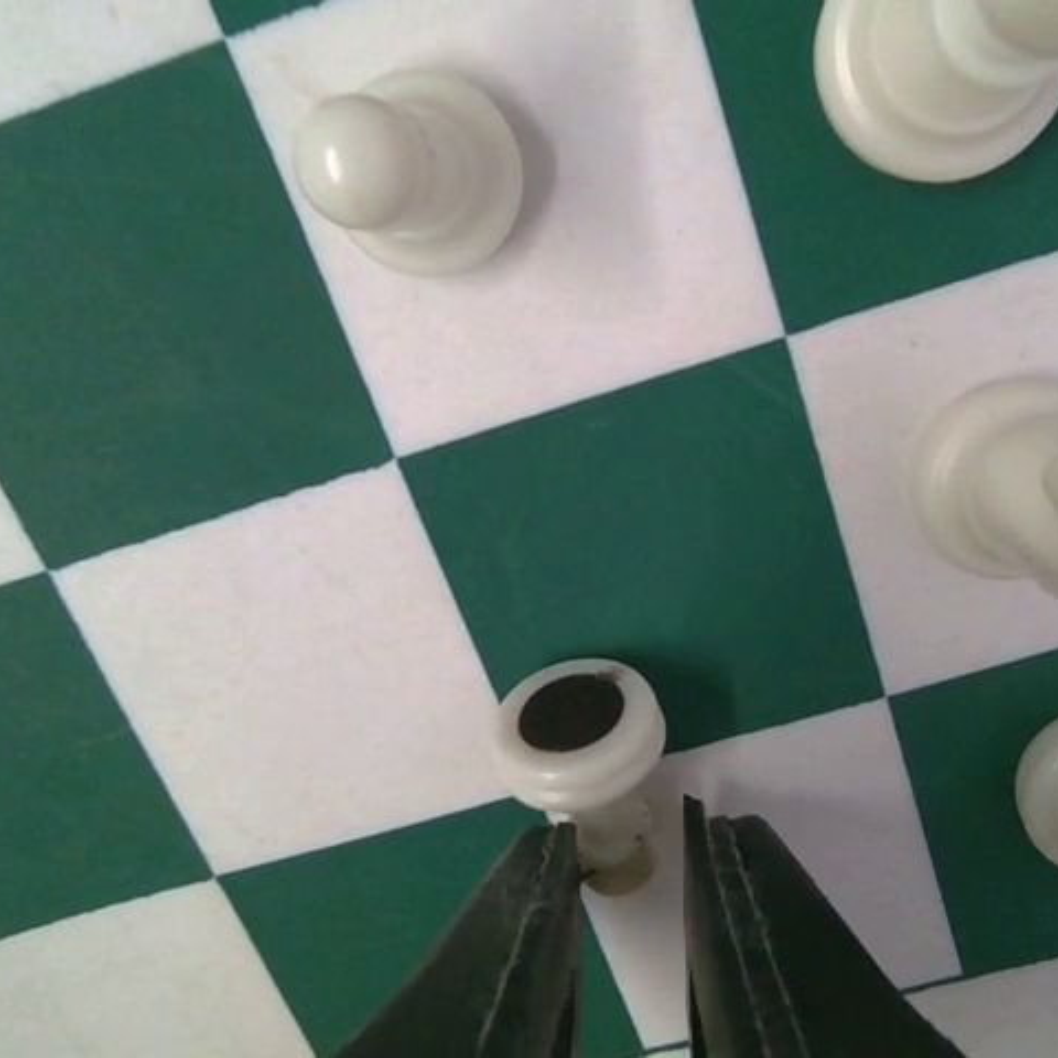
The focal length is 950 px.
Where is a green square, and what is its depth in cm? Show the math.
Pixel: (89, 243)
Edge pixels: (33, 115), (197, 520)
Apparent size = sqrt((197 - 33)^2 + (520 - 115)^2) = 437 px
Physical size: about 3.7 cm
Distance from the camera = focal length * physical size / apparent size = 950 * 3.7 / 437 = 8.0 cm
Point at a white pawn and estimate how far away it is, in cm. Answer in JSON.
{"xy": [406, 148], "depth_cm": 6.0}
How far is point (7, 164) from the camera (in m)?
0.08
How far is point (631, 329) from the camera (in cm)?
8.4
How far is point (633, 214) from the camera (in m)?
0.08
